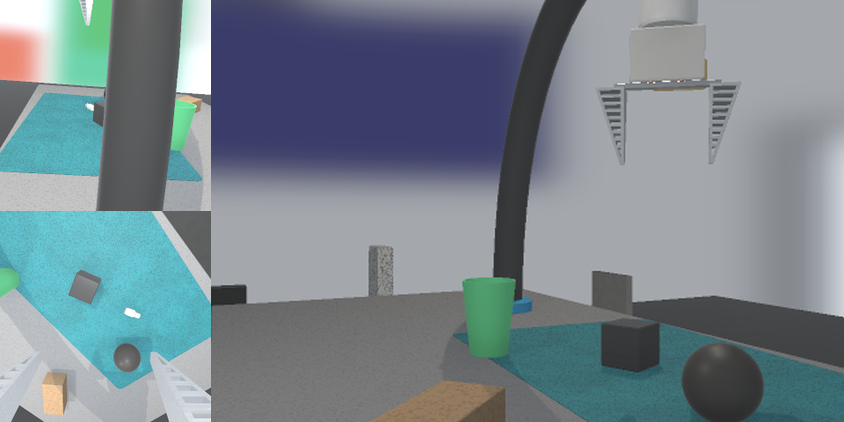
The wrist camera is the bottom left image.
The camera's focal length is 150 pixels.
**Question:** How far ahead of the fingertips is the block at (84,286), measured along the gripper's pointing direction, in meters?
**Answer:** 0.184 meters

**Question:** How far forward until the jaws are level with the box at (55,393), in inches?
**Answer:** 7.9 inches

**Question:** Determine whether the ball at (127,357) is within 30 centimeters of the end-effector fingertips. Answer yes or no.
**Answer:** yes

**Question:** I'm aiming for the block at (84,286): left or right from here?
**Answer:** left

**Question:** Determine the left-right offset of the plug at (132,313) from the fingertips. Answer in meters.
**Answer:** right: 0.067 meters

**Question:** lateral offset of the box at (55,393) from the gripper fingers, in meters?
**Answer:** left: 0.130 meters

